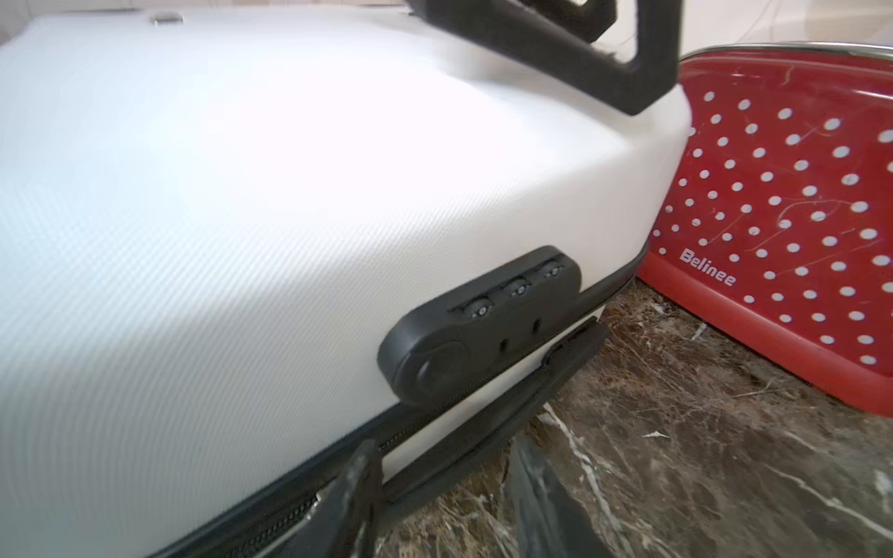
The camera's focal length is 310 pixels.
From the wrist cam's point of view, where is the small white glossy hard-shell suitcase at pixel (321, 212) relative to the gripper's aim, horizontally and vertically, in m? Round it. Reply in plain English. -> 0.03 meters to the left and 0.07 meters up, then it's aligned.
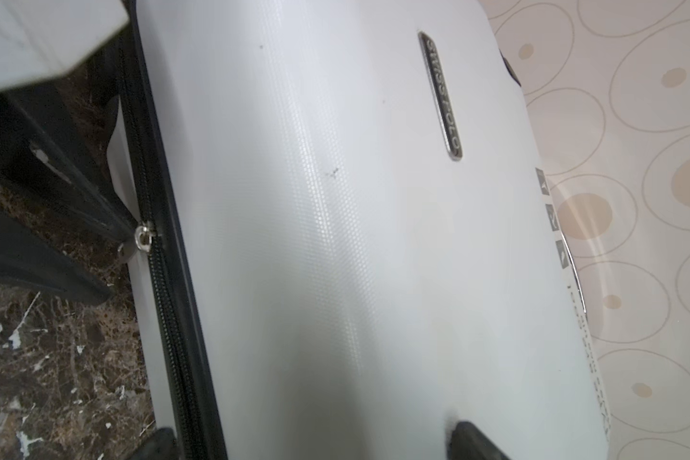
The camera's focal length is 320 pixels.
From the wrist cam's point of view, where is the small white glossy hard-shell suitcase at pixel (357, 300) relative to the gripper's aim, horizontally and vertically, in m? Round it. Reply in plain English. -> 0.01 meters to the right and 0.04 meters up, then it's aligned.
